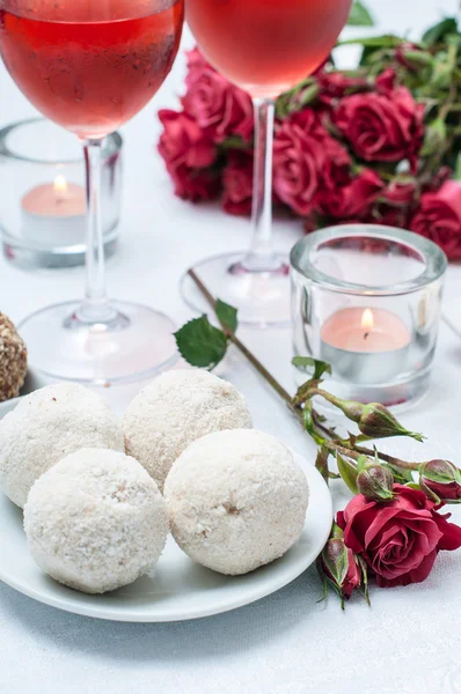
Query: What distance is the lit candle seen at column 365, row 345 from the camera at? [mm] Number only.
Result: 692
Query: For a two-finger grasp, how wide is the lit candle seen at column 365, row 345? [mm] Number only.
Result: 37
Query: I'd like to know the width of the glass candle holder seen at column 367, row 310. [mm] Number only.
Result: 65
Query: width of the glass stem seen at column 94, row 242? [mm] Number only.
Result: 8
